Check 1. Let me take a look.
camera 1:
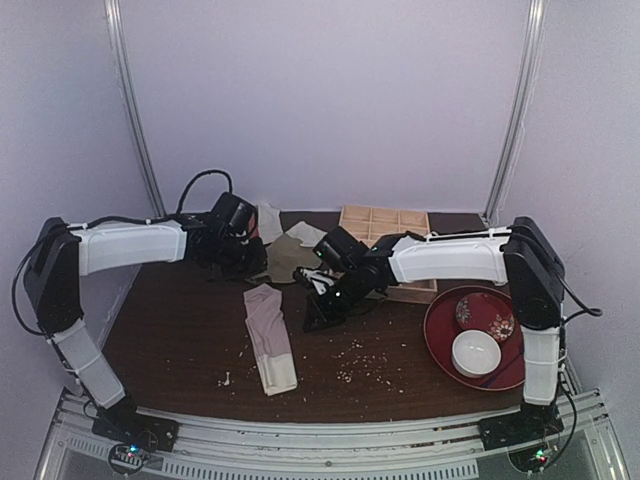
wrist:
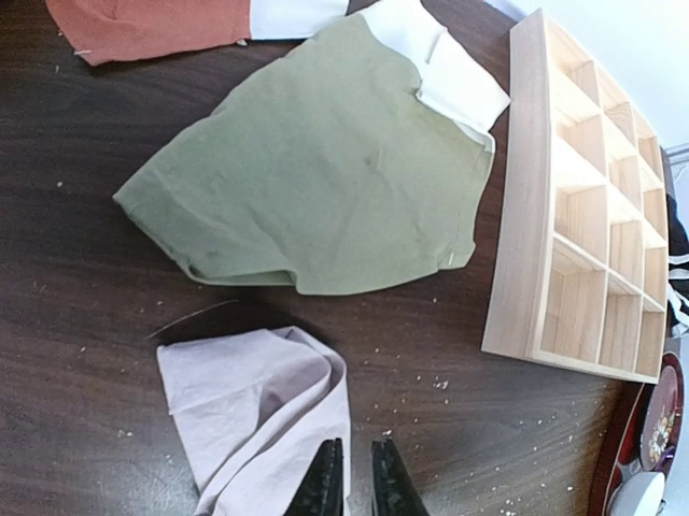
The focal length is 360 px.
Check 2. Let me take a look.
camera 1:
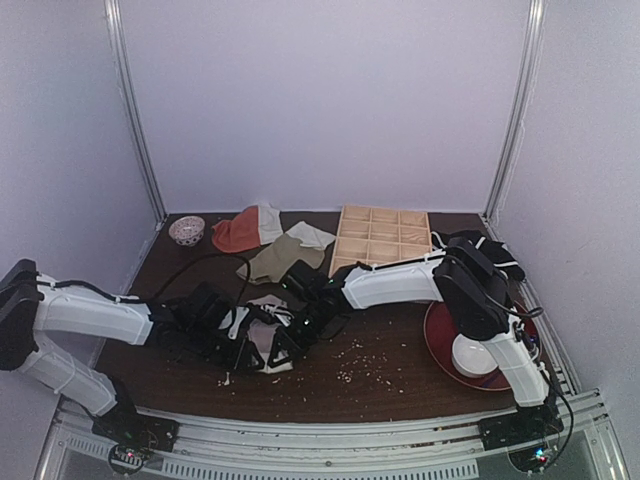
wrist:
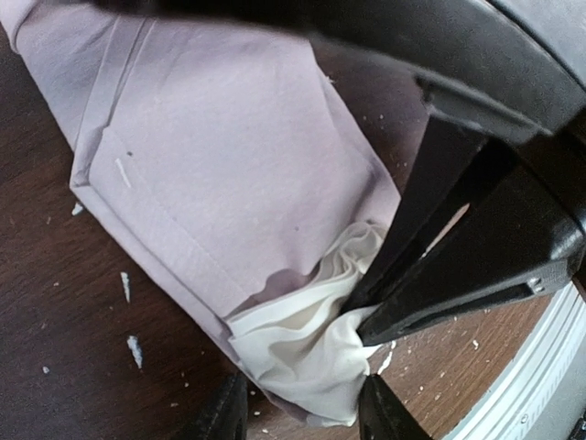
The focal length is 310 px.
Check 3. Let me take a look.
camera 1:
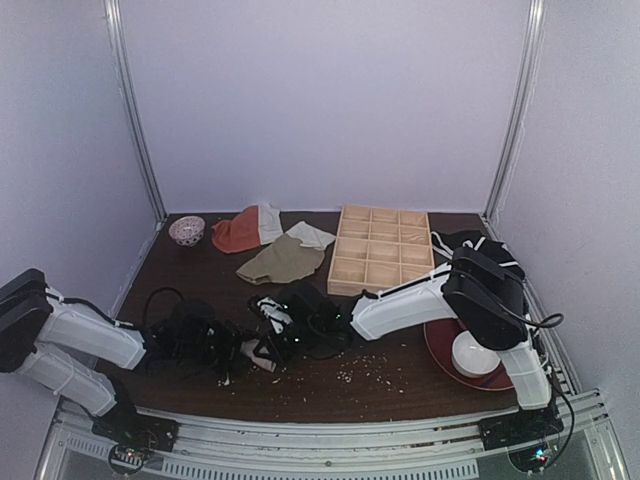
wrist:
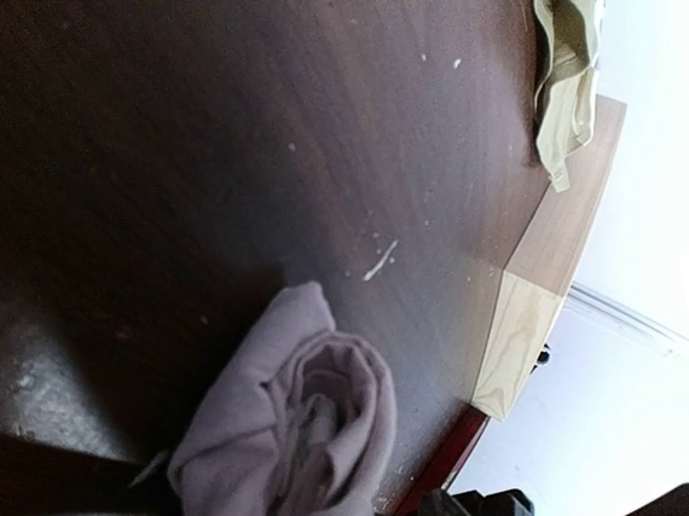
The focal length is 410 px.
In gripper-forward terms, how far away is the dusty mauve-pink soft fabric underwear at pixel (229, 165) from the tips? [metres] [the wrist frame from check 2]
0.036
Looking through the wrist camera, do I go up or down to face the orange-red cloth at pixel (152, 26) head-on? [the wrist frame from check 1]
up
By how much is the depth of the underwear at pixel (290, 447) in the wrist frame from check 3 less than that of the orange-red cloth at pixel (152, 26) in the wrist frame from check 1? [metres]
0.097
